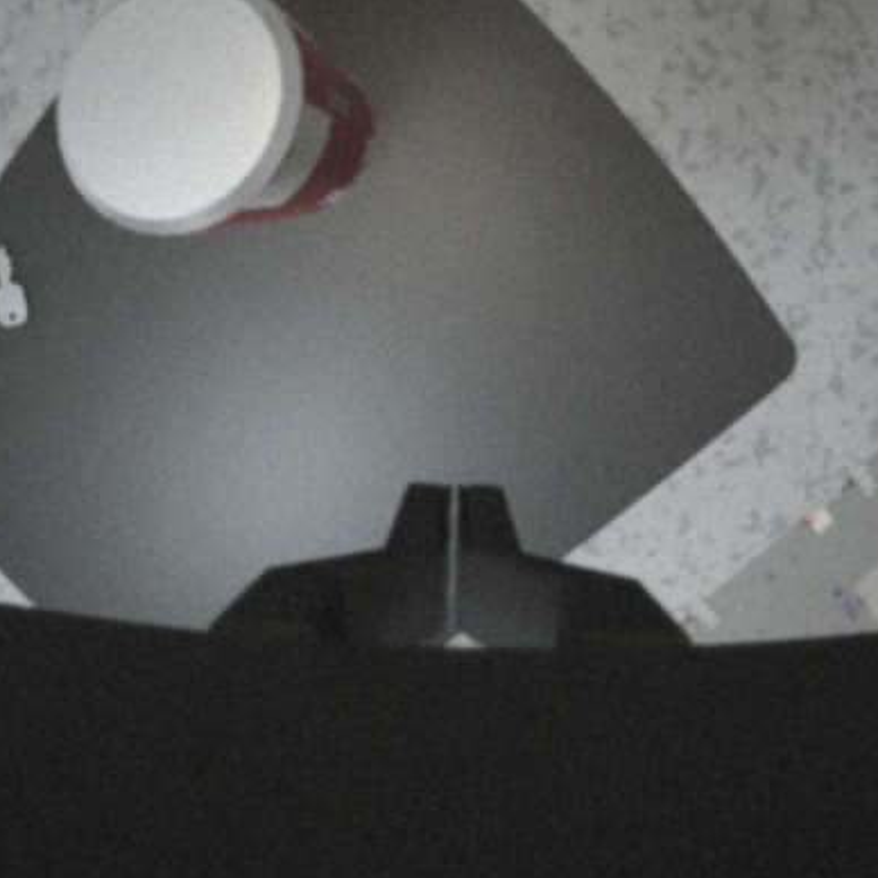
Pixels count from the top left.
how much further forward from the jaw tips to the key
(in centimeters) -> 14.7
how far in front of the tool tip is the can, along the approach
(in centimeters) -> 2.5
Is the key sitting left or right of the fingertips? -> left
Need the left-right offset of the can wrt the fingertips. (in centimeters) Use signs: + is right. -> -5.6
